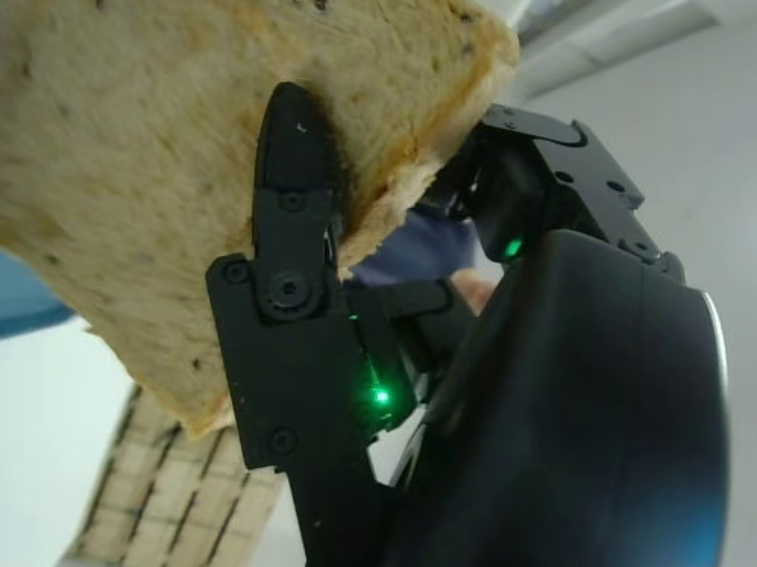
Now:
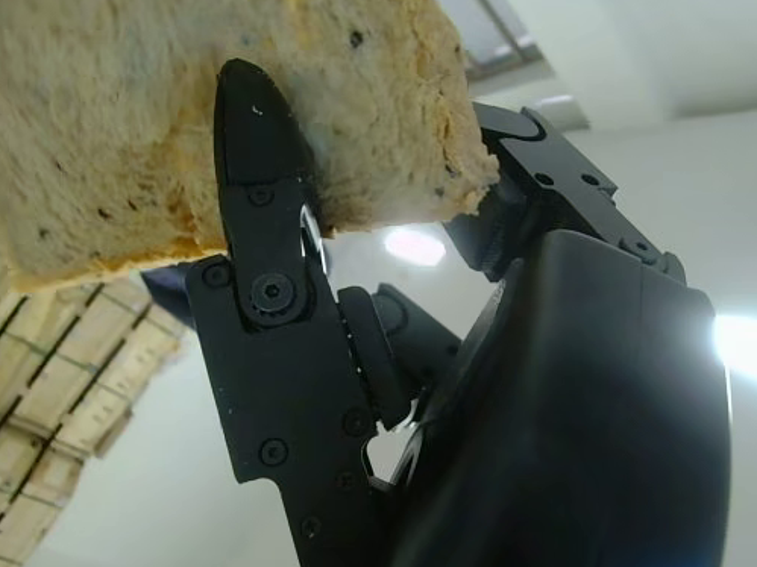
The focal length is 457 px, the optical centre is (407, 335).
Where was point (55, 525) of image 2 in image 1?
[276, 504]
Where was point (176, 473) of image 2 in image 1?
hidden
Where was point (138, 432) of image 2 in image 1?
hidden
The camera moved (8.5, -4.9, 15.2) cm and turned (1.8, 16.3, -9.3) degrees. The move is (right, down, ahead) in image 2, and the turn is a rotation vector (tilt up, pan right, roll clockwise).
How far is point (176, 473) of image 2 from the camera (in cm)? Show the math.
Same point in image 1: hidden, so can't triangulate
Estimated depth ≈ 321.2 cm
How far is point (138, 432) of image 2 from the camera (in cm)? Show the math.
Same point in image 1: hidden, so can't triangulate
Estimated depth ≈ 307.6 cm
